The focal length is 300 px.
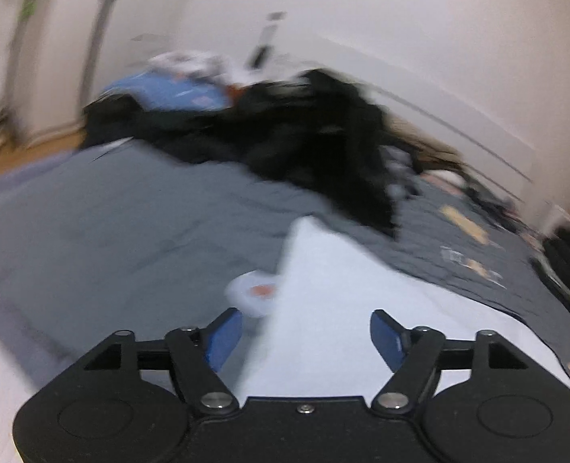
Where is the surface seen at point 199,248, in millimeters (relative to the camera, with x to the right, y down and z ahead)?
(-99, 19, 338)

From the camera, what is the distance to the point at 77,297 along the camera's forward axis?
0.221 meters

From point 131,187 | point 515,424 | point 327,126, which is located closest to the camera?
point 515,424

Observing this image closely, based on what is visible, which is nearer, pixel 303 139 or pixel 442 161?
pixel 303 139

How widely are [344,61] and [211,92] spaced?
110.1 cm

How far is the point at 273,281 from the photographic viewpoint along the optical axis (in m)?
0.335

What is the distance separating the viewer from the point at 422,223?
0.723m

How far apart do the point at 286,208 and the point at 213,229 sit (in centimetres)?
15.9

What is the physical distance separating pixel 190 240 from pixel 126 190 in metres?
0.135

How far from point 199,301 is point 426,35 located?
78.41 inches

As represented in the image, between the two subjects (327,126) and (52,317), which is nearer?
(52,317)

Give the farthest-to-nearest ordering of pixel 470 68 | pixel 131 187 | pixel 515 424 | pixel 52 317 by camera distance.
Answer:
pixel 470 68, pixel 131 187, pixel 52 317, pixel 515 424

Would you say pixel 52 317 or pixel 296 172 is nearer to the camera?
pixel 52 317

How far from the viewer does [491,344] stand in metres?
0.079

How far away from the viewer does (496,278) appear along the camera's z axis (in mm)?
609

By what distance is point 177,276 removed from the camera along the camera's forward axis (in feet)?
0.952

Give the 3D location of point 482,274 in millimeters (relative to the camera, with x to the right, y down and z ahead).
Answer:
(466, 99, 597)

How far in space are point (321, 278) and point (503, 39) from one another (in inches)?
83.39

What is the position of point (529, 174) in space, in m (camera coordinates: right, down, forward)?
(1.663, -0.413, 1.527)

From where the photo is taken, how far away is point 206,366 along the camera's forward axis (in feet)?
0.255

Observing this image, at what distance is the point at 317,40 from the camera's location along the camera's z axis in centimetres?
163.4

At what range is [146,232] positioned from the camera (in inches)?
12.84

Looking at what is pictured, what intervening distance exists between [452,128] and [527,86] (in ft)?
2.289
